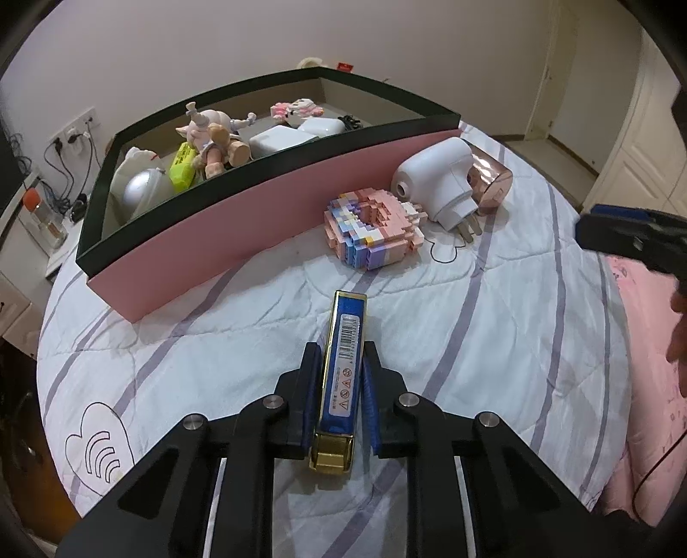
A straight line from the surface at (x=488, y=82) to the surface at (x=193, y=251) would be 2.30 m long.
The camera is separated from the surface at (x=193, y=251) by 0.13 m.
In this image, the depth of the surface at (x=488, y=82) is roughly 1.33 m.
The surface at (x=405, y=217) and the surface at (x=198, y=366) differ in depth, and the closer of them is the surface at (x=198, y=366).
